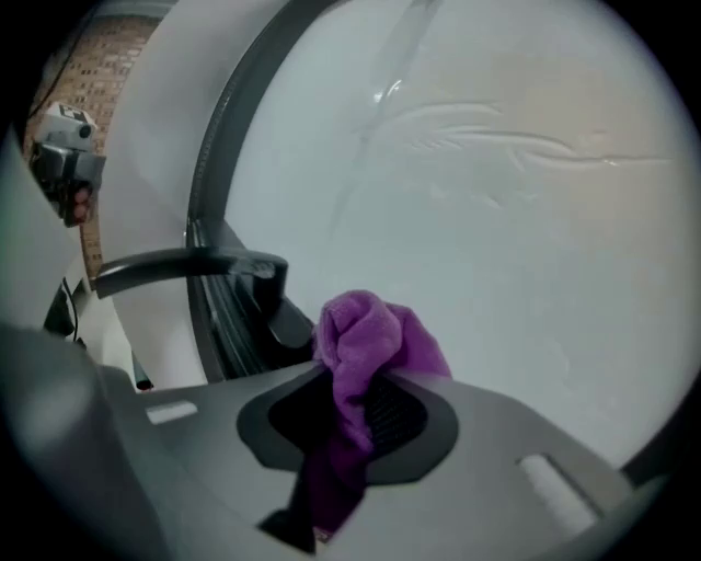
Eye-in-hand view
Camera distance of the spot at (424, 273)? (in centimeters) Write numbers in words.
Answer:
Twelve centimetres
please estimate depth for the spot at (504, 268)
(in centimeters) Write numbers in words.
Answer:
Nine centimetres
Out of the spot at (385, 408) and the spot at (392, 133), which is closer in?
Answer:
The spot at (385, 408)
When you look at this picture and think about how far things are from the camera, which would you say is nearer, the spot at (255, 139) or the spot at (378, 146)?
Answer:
The spot at (378, 146)
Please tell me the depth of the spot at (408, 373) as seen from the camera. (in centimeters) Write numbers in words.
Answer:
Eight centimetres
